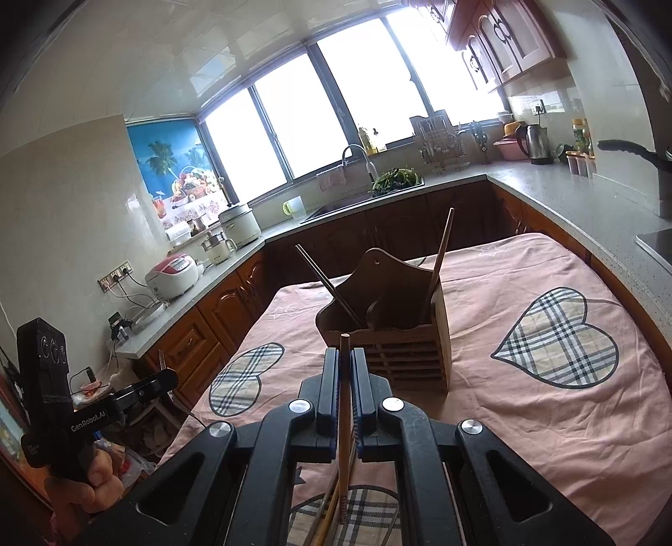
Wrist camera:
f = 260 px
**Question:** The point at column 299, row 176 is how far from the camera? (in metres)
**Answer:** That's 2.16 m.

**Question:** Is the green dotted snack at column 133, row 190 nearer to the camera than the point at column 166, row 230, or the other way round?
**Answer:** I'd need a view that shows the green dotted snack, and this one doesn't.

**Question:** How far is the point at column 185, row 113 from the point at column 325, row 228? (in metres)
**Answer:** I get 2.05 m.

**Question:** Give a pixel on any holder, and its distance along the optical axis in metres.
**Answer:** column 402, row 348, 0.29 m

